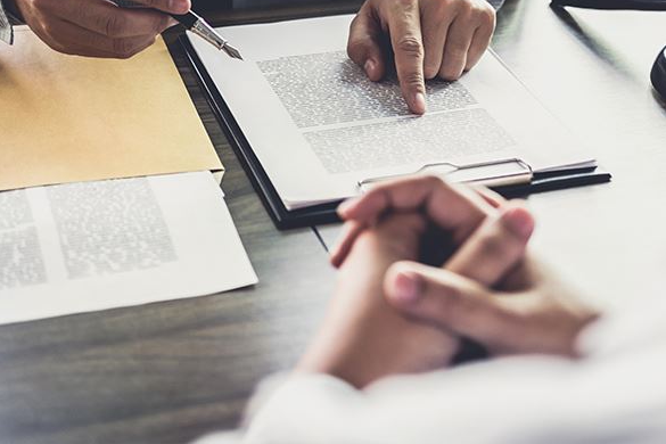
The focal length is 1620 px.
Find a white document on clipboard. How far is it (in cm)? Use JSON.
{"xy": [371, 118], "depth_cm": 108.5}
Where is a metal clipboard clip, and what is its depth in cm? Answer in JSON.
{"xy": [467, 174], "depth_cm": 102.0}
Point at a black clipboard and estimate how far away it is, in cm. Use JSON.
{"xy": [330, 210], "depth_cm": 99.0}
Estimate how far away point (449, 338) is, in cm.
85.0
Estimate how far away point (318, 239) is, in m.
0.969
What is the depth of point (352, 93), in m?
1.116
